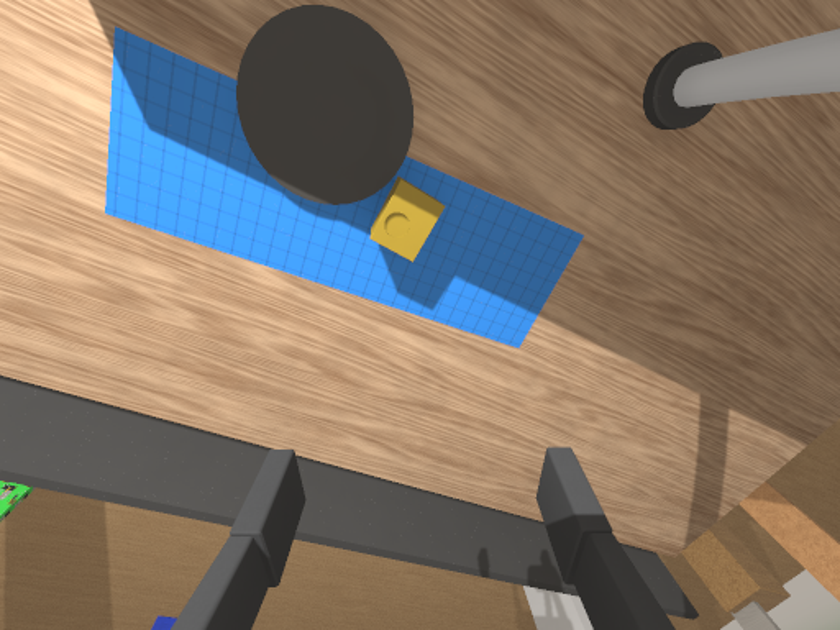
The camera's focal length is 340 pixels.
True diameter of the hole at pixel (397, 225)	2.9 centimeters
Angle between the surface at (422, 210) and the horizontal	0 degrees
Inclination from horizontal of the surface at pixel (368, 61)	21 degrees
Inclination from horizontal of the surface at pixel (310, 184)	19 degrees
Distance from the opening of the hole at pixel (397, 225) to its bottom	0.4 centimeters
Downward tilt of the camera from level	64 degrees
